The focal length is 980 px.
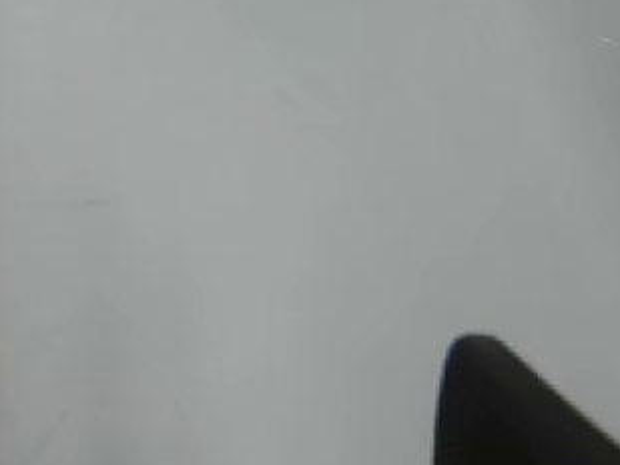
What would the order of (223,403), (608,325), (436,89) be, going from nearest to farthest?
(223,403), (608,325), (436,89)

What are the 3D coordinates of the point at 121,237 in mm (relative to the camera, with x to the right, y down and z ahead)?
(-73, 2, 381)

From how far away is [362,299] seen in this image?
38.3 cm

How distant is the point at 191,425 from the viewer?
0.346m

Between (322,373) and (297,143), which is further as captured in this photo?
(297,143)

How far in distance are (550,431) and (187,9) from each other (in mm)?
385

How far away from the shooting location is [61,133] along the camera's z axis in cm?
40.4

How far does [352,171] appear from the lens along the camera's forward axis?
416mm

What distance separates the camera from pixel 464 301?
1.279 feet

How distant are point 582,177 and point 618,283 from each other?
5.1cm

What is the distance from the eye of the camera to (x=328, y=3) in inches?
18.52

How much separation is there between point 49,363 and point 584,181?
233 mm

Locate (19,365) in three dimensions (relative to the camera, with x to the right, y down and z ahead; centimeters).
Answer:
(-10.2, 4.7, 34.6)

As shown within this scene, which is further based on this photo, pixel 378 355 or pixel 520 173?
pixel 520 173

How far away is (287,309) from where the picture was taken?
376mm

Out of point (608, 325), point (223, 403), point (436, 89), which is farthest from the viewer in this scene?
point (436, 89)

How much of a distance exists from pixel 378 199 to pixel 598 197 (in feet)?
0.305

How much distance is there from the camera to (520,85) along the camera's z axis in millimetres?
458

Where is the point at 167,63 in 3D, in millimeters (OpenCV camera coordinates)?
(-64, -76, 434)

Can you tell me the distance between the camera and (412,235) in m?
0.403

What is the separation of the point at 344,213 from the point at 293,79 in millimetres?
74

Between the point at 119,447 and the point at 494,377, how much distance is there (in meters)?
0.249
